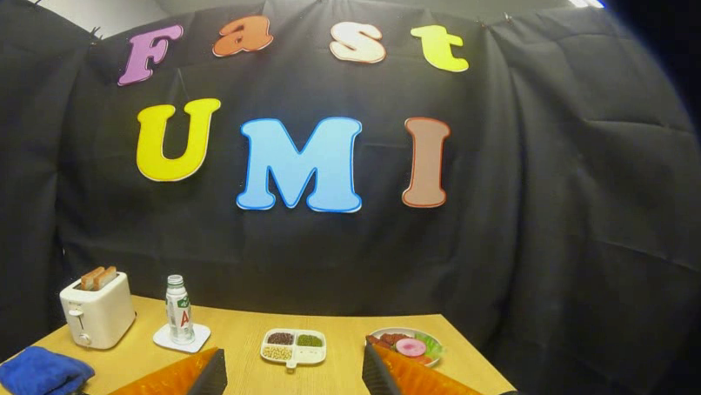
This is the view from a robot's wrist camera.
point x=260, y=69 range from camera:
84.3 centimeters
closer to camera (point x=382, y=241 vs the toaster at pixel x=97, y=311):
the toaster at pixel x=97, y=311
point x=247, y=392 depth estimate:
39.2 centimeters
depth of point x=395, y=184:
85.9 centimeters
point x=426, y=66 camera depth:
90.1 centimeters
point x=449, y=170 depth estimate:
88.1 centimeters
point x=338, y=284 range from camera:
82.5 centimeters
